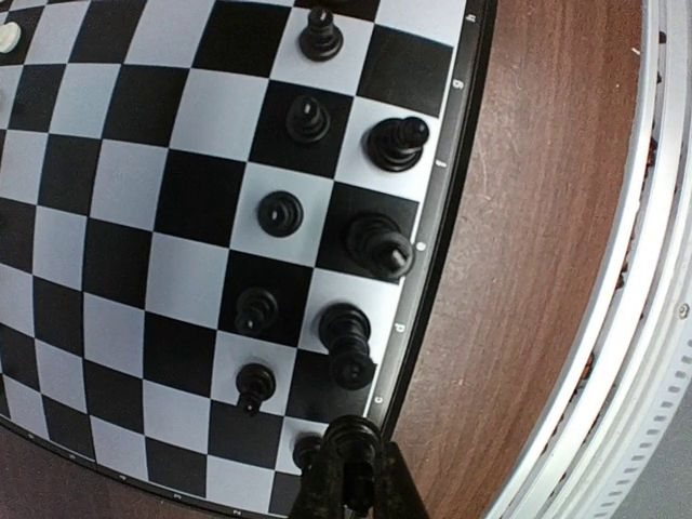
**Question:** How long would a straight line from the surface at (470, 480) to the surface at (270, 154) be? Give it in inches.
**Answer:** Around 7.5 in

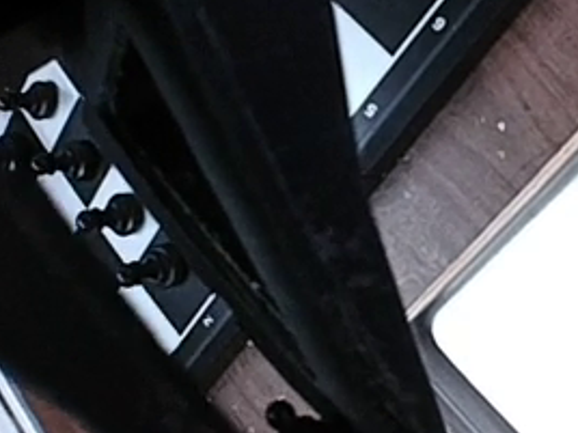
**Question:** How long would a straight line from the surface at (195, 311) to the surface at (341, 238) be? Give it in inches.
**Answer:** Around 7.7 in

